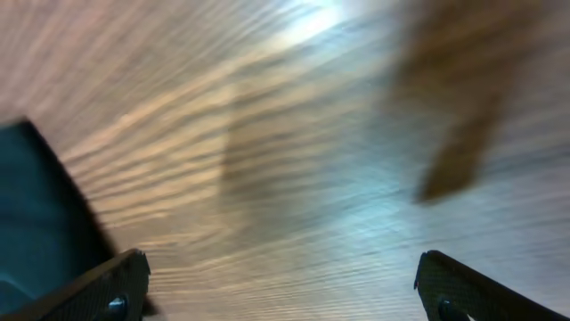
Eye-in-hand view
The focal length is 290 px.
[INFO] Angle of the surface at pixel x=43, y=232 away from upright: 39°
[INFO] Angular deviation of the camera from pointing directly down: 34°
